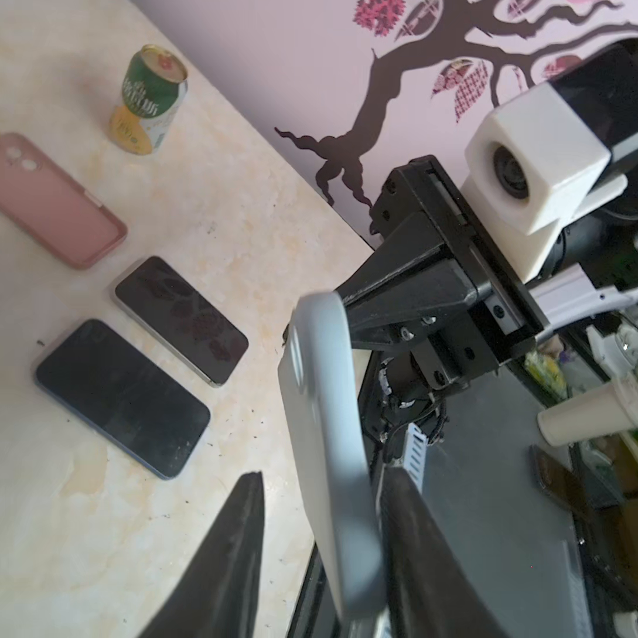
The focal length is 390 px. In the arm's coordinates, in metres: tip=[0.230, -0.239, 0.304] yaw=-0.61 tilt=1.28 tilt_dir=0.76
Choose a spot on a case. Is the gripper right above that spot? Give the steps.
Case: pixel (324, 421)
Spot straight below the gripper: (318, 494)
Gap right in the picture ≈ -0.005 m
Gap up in the picture ≈ 0.011 m
Picture right, in the arm's axes = (cos(yaw), sin(yaw)) = (cos(-0.61), sin(-0.61)) = (0.820, -0.573)
Picture up, in the arm's axes = (-sin(yaw), cos(yaw)) = (0.573, 0.820)
Move = gap right × picture right + gap up × picture up = -0.005 × (0.820, -0.573) + 0.011 × (0.573, 0.820) = (0.002, 0.012) m
Target = tip + move = (0.230, -0.239) + (0.002, 0.012) = (0.232, -0.227) m
Distance to move = √(0.002² + 0.012²) = 0.012 m
Lined up (within 0.02 m)? 0.012 < 0.02, so yes
